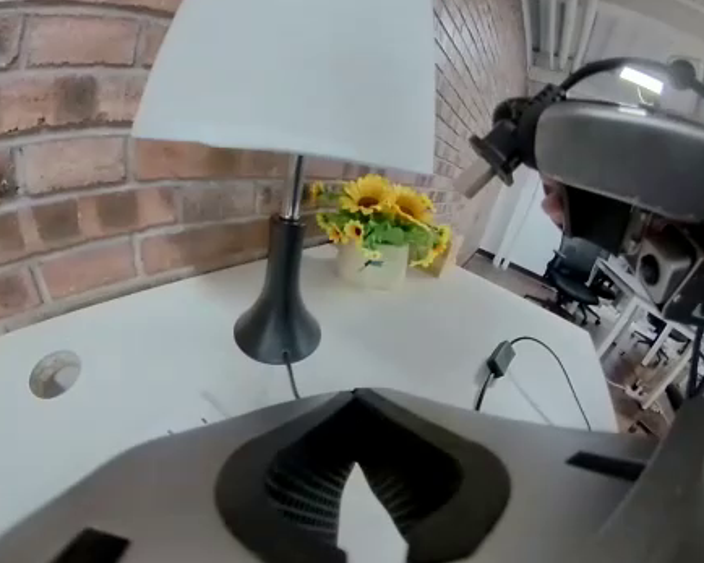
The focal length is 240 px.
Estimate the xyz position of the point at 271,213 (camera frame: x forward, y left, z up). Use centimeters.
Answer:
(37.6, 13.0, 11.1)

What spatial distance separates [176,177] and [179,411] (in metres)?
0.249

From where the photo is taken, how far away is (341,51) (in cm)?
7.7

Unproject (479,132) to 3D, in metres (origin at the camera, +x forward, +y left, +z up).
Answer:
(1.086, -0.678, 0.783)

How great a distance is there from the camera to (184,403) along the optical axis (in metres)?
0.167

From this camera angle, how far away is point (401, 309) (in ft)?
1.193

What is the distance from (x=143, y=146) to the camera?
0.622ft

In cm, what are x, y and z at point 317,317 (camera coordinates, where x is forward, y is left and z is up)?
(30.6, 4.4, -4.5)

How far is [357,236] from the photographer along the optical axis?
32.1cm

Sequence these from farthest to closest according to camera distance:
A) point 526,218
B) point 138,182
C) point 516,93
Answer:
point 526,218, point 516,93, point 138,182

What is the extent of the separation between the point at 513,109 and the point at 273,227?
0.605ft

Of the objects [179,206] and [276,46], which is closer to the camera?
[276,46]

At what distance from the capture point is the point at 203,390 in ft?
0.602

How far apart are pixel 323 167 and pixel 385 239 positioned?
0.202m

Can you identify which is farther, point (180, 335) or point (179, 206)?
point (179, 206)

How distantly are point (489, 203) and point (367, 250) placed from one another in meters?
2.736

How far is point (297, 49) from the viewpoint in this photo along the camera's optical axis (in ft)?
0.233

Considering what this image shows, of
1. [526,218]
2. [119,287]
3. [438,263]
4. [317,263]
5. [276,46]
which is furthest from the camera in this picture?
[526,218]

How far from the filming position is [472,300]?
0.438 metres

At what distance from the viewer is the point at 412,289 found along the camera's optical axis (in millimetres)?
423

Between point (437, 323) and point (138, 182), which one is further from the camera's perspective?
point (437, 323)

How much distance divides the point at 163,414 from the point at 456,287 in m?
0.485

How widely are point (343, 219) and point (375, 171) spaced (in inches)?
10.97
